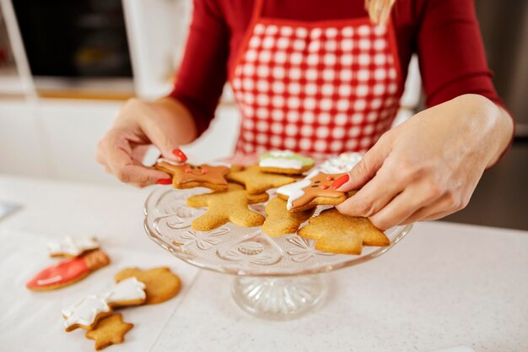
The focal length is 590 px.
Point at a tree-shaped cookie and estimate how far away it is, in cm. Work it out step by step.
Location: (342, 233)
Edge pixels: (300, 229), (390, 240)
Size in pixels = sqrt((390 - 300)^2 + (240 - 229)^2) = 91 px
Actual size: about 8.9 cm
Distance = focal length * actual size / size in pixels = 590 * 8.9 / 91 = 57.7 cm
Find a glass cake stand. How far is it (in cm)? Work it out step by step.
Location: (253, 255)
Edge pixels: (144, 222), (387, 250)
Size in pixels = sqrt((387 - 144)^2 + (250 - 222)^2) = 245 px
Actual size: about 25.2 cm
Distance = focal length * actual size / size in pixels = 590 * 25.2 / 245 = 60.7 cm
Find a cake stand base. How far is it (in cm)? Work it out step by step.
Location: (279, 295)
Edge pixels: (233, 296), (325, 295)
Size in pixels = sqrt((325 - 233)^2 + (296 - 295)^2) = 92 px
Actual size: about 10.6 cm
Distance = focal length * actual size / size in pixels = 590 * 10.6 / 92 = 68.0 cm
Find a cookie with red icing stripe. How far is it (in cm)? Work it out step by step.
Location: (68, 271)
Edge pixels: (27, 287), (107, 256)
Size in pixels = sqrt((107 - 27)^2 + (287 - 256)^2) = 86 px
Actual size: about 10.4 cm
Distance = focal length * actual size / size in pixels = 590 * 10.4 / 86 = 71.3 cm
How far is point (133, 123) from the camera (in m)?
0.75
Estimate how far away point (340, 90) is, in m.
0.86
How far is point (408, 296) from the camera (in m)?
0.68
